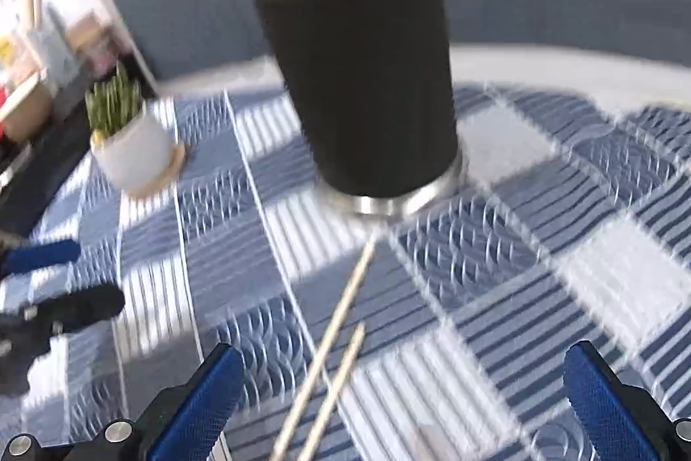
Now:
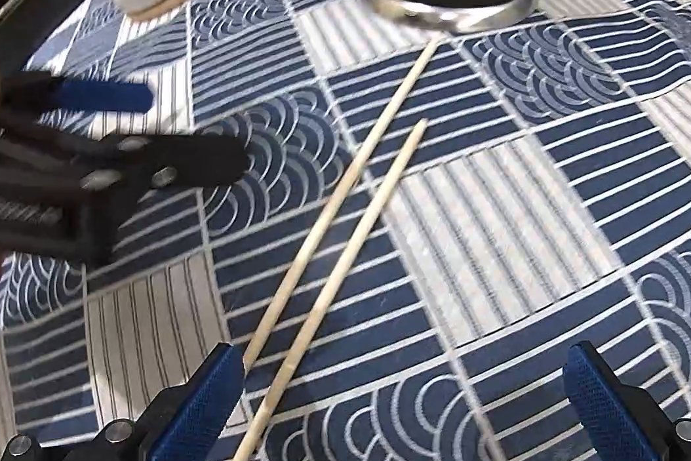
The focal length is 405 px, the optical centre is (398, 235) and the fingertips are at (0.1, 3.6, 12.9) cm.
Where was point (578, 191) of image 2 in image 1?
[486, 372]
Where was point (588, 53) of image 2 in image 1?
[508, 219]
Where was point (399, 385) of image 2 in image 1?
out of view
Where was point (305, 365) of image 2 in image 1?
out of view
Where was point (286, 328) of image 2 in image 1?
out of view
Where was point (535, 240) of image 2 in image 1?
[448, 417]
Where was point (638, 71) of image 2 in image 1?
[555, 225]
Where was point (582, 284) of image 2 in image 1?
[485, 447]
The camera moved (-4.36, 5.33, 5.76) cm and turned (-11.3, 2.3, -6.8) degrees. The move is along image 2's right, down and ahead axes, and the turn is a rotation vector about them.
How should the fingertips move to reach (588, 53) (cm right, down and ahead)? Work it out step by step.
Same point in image 1: (508, 219)
Lens distortion: too large to triangulate
Depth by eye ≈ 19.7 cm
Right of the camera ≈ 11.0 cm
Down from the camera ≈ -10.4 cm
Offset = (right, down, depth) - fingertips = (11.0, -10.4, 19.7) - (0.1, 3.6, 12.9) = (10.9, -14.0, 6.8) cm
Between the fingers? no
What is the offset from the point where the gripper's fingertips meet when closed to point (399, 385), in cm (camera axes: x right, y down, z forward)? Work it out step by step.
Same point in image 1: out of view, so can't triangulate
Depth by eye ≈ 12.8 cm
Right of the camera ≈ 0.1 cm
Down from the camera ≈ 5.0 cm
Offset = (right, down, depth) - fingertips = (0.1, 5.0, 12.8) - (0.1, 3.6, 12.9) = (0.0, 1.4, -0.1) cm
Between the fingers? maybe
